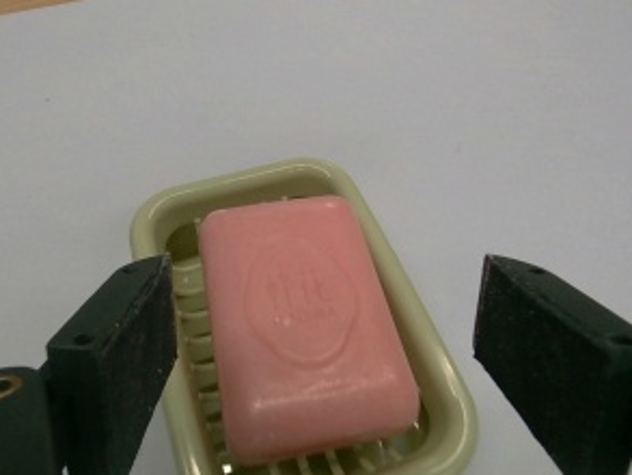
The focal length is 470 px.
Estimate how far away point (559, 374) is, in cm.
7.6
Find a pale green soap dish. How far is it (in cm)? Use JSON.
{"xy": [443, 406], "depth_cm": 13.6}
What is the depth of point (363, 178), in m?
0.218
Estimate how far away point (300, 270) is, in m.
0.140
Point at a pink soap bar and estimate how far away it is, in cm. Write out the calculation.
Position in the image: (305, 324)
Edge pixels: (293, 201), (326, 447)
Size in pixels = √((326 − 293)² + (447 − 201)²) = 248 px
Real size ≈ 7.4 cm
Depth = focal length × real size ÷ size in pixels = 470 × 7.4 ÷ 248 = 14.0 cm
